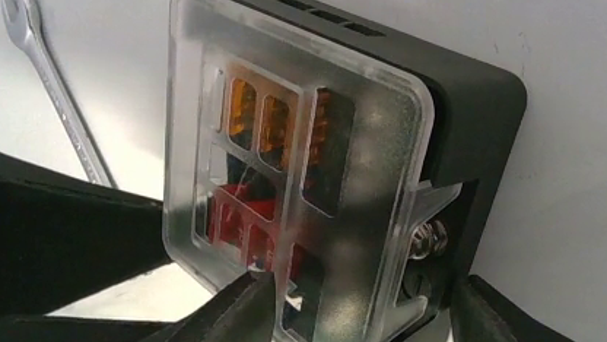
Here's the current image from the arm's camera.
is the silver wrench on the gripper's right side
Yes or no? No.
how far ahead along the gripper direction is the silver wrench 0.188 m.
